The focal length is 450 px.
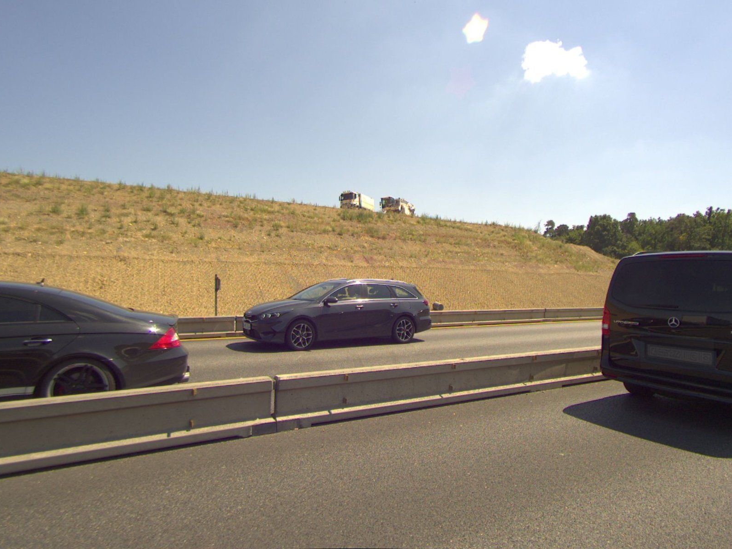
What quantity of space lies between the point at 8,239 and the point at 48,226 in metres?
7.29

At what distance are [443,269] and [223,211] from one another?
2531 centimetres

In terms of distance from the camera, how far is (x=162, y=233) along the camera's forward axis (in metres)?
42.6

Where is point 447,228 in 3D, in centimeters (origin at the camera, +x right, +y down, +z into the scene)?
(1259, -677, 6966)

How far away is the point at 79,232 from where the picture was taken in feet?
127

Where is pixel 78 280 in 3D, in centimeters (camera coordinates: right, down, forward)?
(-1943, 40, 3010)

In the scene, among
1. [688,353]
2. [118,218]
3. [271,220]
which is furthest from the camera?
[271,220]

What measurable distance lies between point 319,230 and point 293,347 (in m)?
46.1

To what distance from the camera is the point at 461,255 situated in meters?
59.7

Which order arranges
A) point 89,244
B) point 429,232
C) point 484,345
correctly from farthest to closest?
point 429,232 > point 89,244 > point 484,345

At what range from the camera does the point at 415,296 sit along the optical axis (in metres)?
11.0

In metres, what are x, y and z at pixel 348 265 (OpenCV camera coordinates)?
(-1.71, -0.84, 44.38)

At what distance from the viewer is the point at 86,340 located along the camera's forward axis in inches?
178

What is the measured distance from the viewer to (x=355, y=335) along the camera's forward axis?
1025 cm

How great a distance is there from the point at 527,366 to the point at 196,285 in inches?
1228

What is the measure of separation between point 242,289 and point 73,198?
71.3ft

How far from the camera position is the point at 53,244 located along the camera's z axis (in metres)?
32.6

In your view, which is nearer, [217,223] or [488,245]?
[217,223]

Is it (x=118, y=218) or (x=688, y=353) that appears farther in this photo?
(x=118, y=218)

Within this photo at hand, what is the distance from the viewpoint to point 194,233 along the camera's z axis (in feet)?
146

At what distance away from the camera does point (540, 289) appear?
54099 mm

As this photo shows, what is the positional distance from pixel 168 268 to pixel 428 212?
46.4m

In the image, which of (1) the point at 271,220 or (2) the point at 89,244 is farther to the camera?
(1) the point at 271,220
